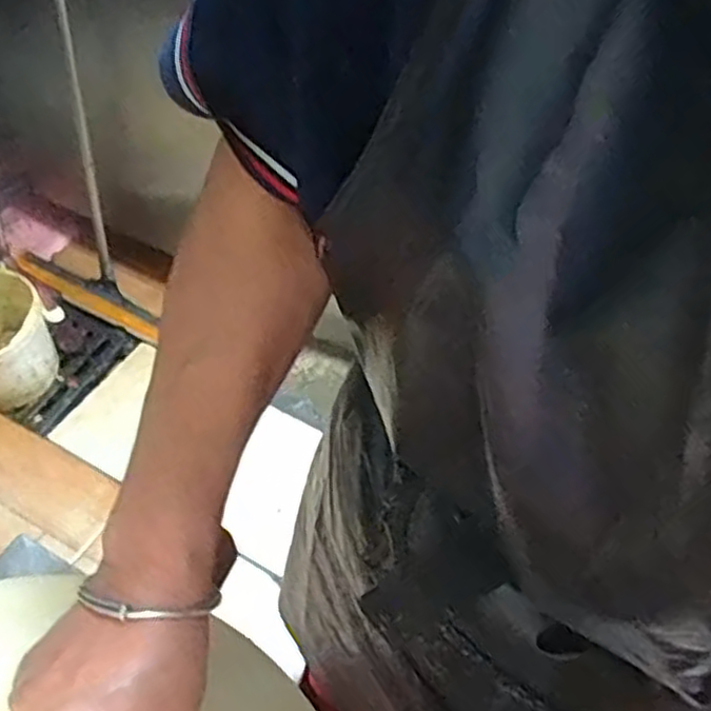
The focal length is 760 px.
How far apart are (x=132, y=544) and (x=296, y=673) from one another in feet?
3.201

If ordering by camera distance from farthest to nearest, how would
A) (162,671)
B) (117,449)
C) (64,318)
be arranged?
(64,318)
(117,449)
(162,671)

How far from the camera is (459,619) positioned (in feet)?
1.114

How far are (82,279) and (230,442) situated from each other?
1.598 meters

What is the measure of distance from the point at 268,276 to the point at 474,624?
181mm

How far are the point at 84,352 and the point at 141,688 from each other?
1458 millimetres

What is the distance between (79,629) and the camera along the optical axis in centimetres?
32.9

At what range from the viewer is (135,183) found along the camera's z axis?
1703 mm

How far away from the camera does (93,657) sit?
31.0cm

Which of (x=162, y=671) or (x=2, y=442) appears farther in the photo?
(x=2, y=442)

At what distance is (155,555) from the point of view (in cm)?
32.5

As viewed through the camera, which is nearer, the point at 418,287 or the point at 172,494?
the point at 418,287

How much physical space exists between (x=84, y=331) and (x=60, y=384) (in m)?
0.145

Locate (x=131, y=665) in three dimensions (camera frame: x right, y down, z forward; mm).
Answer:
(-93, 128, 310)

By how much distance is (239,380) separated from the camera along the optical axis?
0.345 metres

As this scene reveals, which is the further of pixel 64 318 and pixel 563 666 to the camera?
pixel 64 318

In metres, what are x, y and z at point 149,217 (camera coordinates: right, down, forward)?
(-0.482, -0.321, 1.771)

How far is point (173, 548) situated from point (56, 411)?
53.67 inches

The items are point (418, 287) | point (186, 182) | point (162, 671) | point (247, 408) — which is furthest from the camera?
point (186, 182)

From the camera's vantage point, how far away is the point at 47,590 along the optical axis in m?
0.446

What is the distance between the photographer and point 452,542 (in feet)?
1.102

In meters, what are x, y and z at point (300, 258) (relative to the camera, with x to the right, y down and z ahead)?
(-0.025, -0.044, 0.348)

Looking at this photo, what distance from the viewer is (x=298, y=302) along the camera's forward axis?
35.4cm
